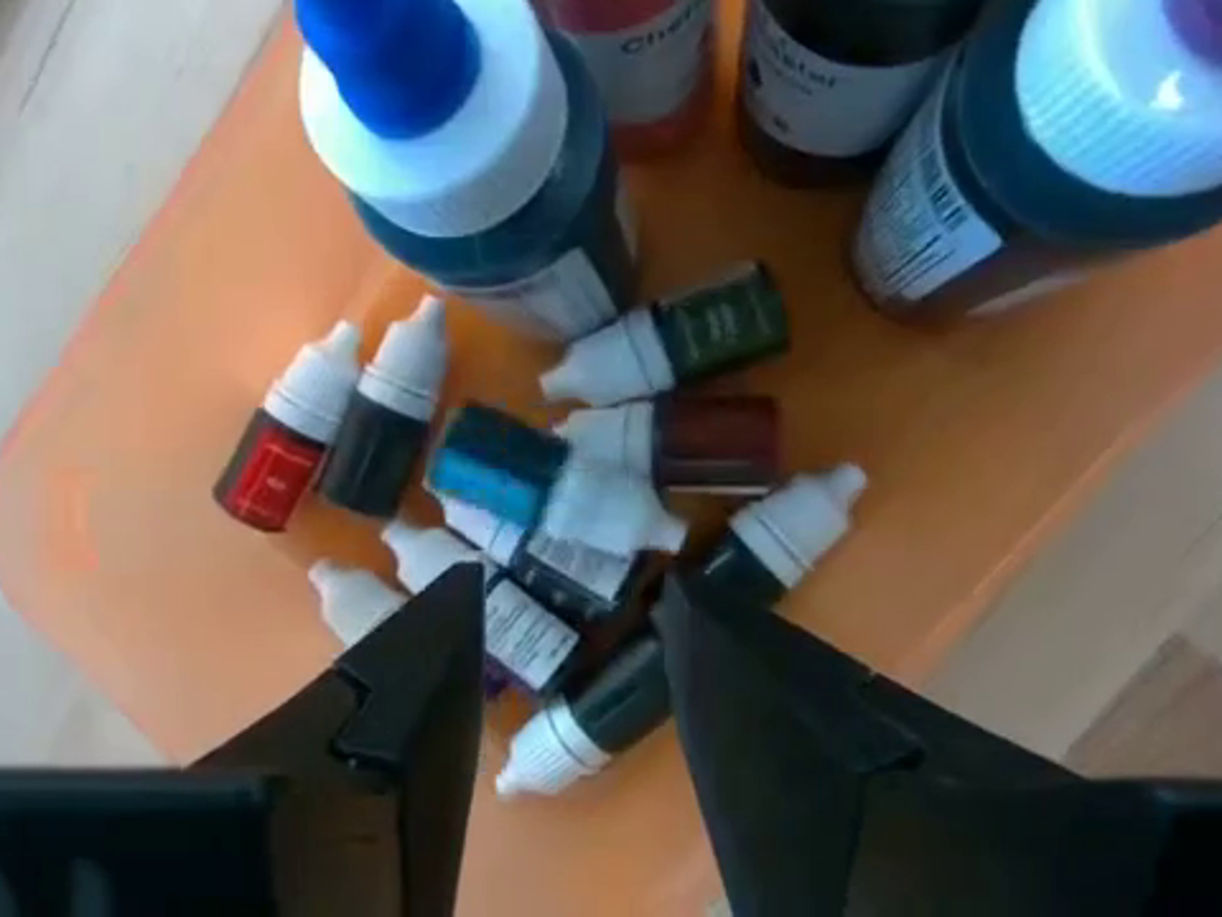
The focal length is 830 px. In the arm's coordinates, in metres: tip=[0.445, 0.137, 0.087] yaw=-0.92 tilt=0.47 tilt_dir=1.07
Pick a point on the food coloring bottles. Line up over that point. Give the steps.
Food coloring bottles: pixel (533, 472)
Going straight down, the gripper lands at: (617, 587)
Gap right in the picture ≈ -0.014 m
Gap up in the picture ≈ 0.021 m
Picture right, in the arm's axes = (cos(yaw), sin(yaw)) = (cos(-0.92), sin(-0.92)) = (0.606, -0.796)
Picture up, in the arm's axes = (-sin(yaw), cos(yaw)) = (0.796, 0.606)
Move = gap right × picture right + gap up × picture up = -0.014 × (0.606, -0.796) + 0.021 × (0.796, 0.606) = (0.008, 0.024) m
Target = tip + move = (0.445, 0.137) + (0.008, 0.024) = (0.453, 0.161) m
Length of the move = √(0.008² + 0.024²) = 0.025 m
Lined up to begin with (within 0.02 m)? 0.025 ≥ 0.02, so no
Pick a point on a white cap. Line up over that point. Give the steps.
White cap: pixel (571, 727)
Going straight down, the gripper lands at: (617, 587)
Gap right in the picture ≈ -0.010 m
Gap up in the picture ≈ -0.028 m
Picture right, in the arm's axes = (cos(yaw), sin(yaw)) = (cos(-0.92), sin(-0.92)) = (0.606, -0.796)
Picture up, in the arm's axes = (-sin(yaw), cos(yaw)) = (0.796, 0.606)
Move = gap right × picture right + gap up × picture up = -0.010 × (0.606, -0.796) + (-0.028) × (0.796, 0.606) = (-0.028, -0.009) m
Target = tip + move = (0.445, 0.137) + (-0.028, -0.009) = (0.417, 0.128) m
Length of the move = √((-0.028)² + (-0.009)²) = 0.029 m
Lined up to begin with (within 0.02 m)? 0.029 ≥ 0.02, so no
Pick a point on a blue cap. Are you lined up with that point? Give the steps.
Blue cap: pixel (434, 115)
Going straight down, the gripper lands at: (617, 587)
Gap right in the picture ≈ -0.010 m
Gap up in the picture ≈ 0.051 m
Picture right, in the arm's axes = (cos(yaw), sin(yaw)) = (cos(-0.92), sin(-0.92)) = (0.606, -0.796)
Picture up, in the arm's axes = (-sin(yaw), cos(yaw)) = (0.796, 0.606)
Move = gap right × picture right + gap up × picture up = -0.010 × (0.606, -0.796) + 0.051 × (0.796, 0.606) = (0.035, 0.039) m
Target = tip + move = (0.445, 0.137) + (0.035, 0.039) = (0.480, 0.176) m
Length of the move = √(0.035² + 0.039²) = 0.052 m
Lined up (within 0.02 m)? 0.052 ≥ 0.02, so no
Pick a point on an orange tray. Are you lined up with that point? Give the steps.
Orange tray: pixel (77, 513)
Going straight down, the gripper lands at: (617, 587)
Gap right in the picture ≈ -0.137 m
Gap up in the picture ≈ 0.015 m
Picture right, in the arm's axes = (cos(yaw), sin(yaw)) = (cos(-0.92), sin(-0.92)) = (0.606, -0.796)
Picture up, in the arm's axes = (-sin(yaw), cos(yaw)) = (0.796, 0.606)
Move = gap right × picture right + gap up × picture up = -0.137 × (0.606, -0.796) + 0.015 × (0.796, 0.606) = (-0.071, 0.118) m
Target = tip + move = (0.445, 0.137) + (-0.071, 0.118) = (0.374, 0.255) m
Length of the move = √((-0.071)² + 0.118²) = 0.138 m
Lined up (within 0.02 m)? 0.138 ≥ 0.02, so no
